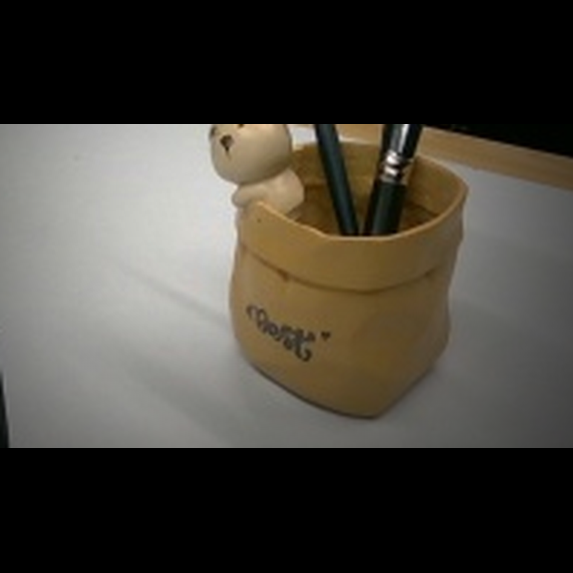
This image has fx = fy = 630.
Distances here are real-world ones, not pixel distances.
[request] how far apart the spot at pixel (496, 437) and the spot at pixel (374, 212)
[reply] around 9.0 cm
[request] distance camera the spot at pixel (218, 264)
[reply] around 32.4 cm
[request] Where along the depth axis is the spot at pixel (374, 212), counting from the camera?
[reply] around 22.8 cm
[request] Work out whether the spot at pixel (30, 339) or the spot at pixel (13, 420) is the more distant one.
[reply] the spot at pixel (30, 339)
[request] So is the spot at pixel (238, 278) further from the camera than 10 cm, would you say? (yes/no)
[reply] yes
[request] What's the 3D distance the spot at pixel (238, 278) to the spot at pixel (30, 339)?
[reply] around 10.9 cm
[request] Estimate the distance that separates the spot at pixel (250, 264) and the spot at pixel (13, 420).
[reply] around 11.0 cm
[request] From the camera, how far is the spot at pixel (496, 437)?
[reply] around 22.1 cm
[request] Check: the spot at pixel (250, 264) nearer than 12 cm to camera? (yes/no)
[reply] no
